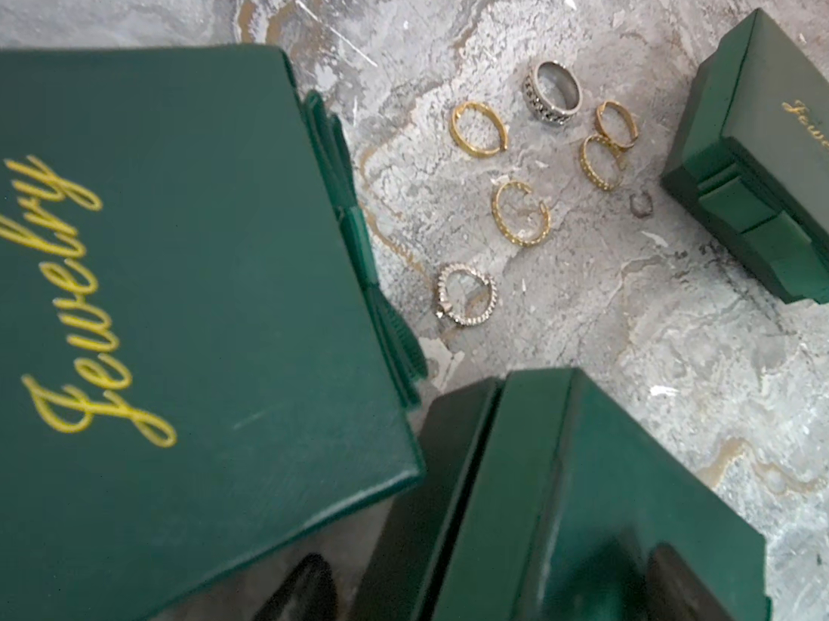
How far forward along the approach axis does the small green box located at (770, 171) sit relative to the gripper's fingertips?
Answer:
Roughly 11.0cm.
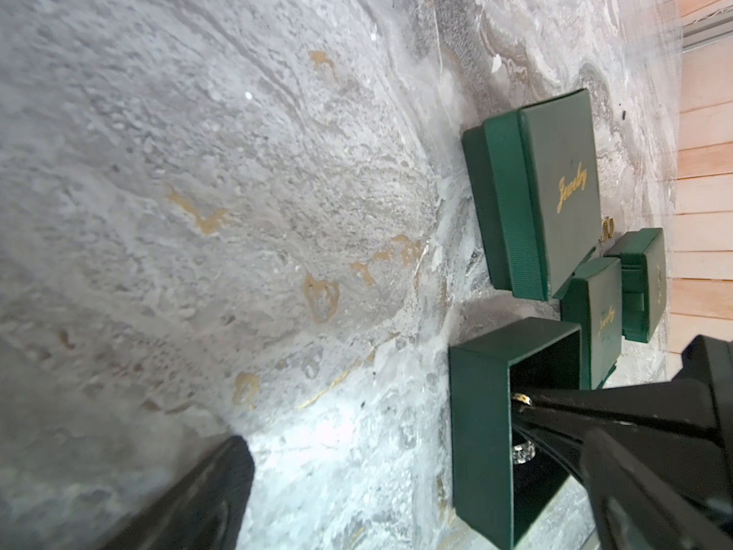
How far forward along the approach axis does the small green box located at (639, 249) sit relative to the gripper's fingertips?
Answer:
Roughly 21.4cm.
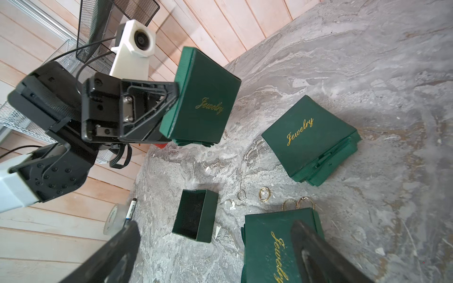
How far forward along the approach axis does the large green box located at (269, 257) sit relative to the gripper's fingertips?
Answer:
Roughly 3.8cm.
